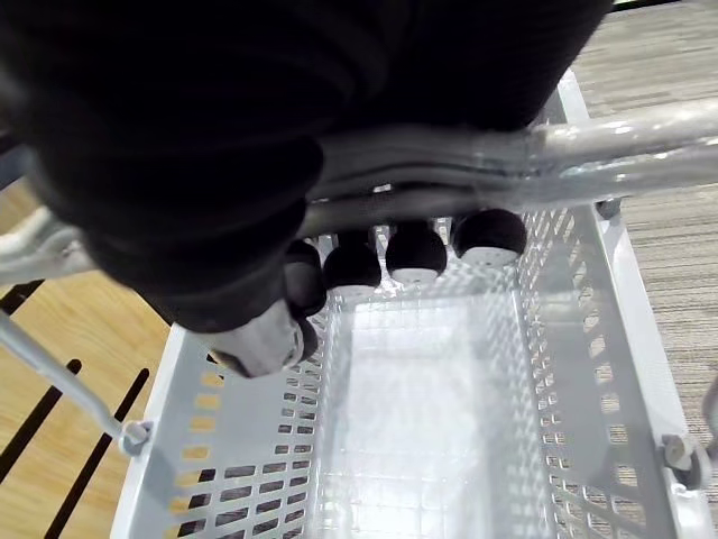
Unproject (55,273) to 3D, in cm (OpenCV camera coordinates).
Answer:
(-8.1, -0.3, 9.3)

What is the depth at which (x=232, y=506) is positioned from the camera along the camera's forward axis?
0.232 meters

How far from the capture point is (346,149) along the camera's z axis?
7.5cm

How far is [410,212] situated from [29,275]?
0.106 m

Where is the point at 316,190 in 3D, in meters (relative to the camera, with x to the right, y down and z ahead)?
(-0.008, -0.023, 0.084)

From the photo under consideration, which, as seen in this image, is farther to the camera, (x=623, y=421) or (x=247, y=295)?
(x=623, y=421)

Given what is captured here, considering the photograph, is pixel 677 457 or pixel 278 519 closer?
pixel 677 457

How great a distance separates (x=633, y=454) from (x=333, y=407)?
0.266 metres

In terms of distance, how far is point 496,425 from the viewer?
31.6cm

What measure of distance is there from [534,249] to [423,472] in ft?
0.727

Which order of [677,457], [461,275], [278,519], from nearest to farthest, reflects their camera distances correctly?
[677,457] → [278,519] → [461,275]

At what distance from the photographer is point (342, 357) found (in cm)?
38.1

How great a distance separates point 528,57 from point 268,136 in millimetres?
49

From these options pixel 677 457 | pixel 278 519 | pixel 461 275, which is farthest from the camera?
pixel 461 275

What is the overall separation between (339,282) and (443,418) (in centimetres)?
27.5

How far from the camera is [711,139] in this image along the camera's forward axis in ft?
0.227

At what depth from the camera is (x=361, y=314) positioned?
399mm

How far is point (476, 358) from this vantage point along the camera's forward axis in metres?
0.348

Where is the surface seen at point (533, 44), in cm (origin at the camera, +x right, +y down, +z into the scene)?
(3.2, -4.1, 5.8)

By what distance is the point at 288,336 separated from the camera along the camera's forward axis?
93mm

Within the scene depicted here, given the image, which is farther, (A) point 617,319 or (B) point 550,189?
(A) point 617,319

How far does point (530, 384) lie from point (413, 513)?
0.519 ft

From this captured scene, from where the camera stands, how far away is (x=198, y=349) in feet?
0.708
